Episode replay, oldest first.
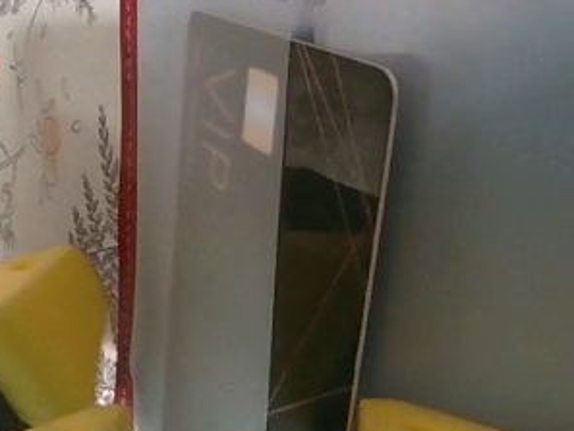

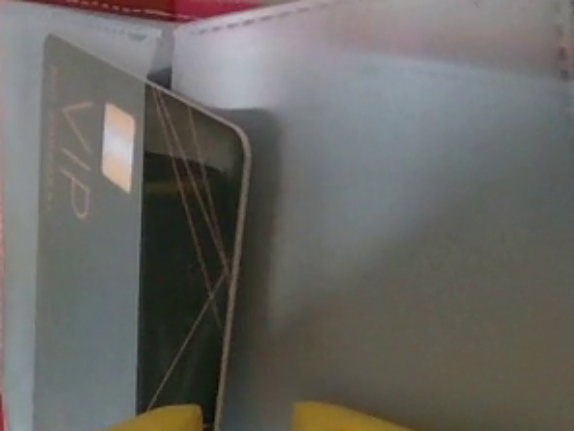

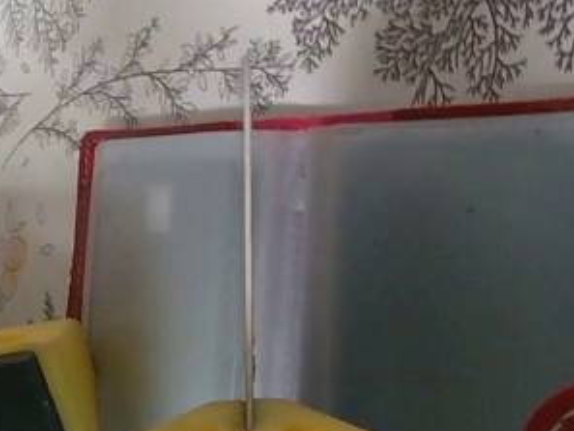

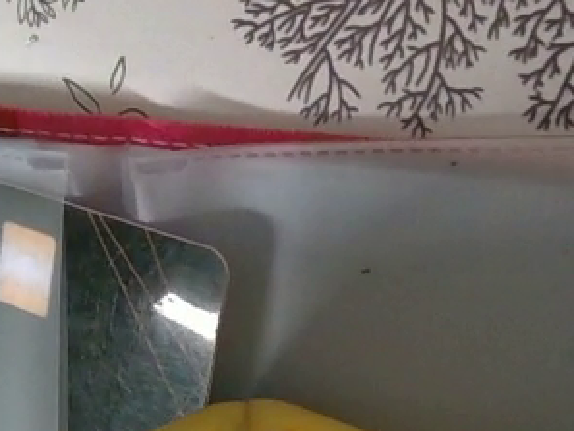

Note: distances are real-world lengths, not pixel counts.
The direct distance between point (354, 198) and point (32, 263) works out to four centimetres.
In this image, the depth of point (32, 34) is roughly ten centimetres.
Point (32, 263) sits ten centimetres from the camera.
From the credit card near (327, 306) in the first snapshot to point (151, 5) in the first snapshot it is seven centimetres.
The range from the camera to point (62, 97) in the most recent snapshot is ten centimetres.
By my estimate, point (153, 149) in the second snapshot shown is eleven centimetres from the camera.
